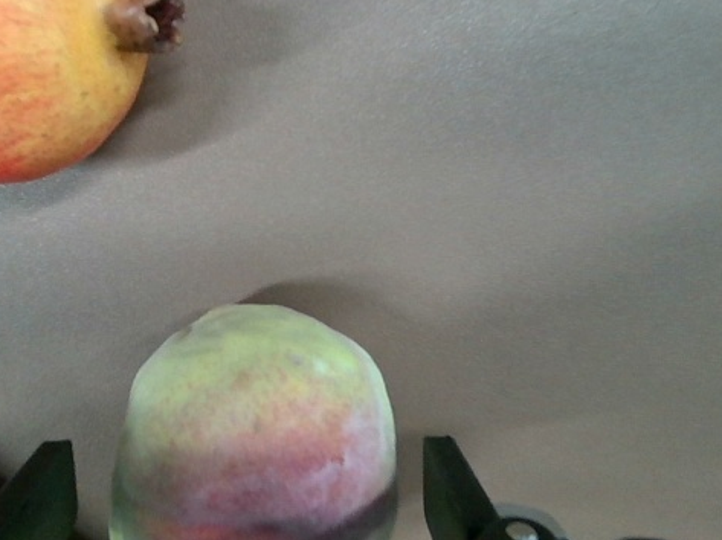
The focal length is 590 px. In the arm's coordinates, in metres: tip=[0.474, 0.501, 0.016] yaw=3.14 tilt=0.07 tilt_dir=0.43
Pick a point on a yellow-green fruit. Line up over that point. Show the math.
Yellow-green fruit: pixel (257, 452)
Going straight down, the gripper lands at: (250, 449)
Error right in the picture ~ 0.007 m
Error up in the picture ~ 0.022 m
Picture right, in the arm's axes = (cos(yaw), sin(yaw)) = (cos(3.14), sin(3.14)) = (-1.000, 0.002)
Picture up, in the arm's axes = (-sin(yaw), cos(yaw)) = (-0.002, -1.000)
Move = error right * picture right + error up * picture up = 0.007 * (-1.000, 0.002) + 0.022 * (-0.002, -1.000) = (-0.007, -0.022) m
New position = tip + move = (0.474, 0.501) + (-0.007, -0.022) = (0.467, 0.479) m
Length of the move = sqrt((-0.007)**2 + (-0.022)**2) = 0.023 m
Already lined up (within 0.02 m)? 0.023 >= 0.02, so no
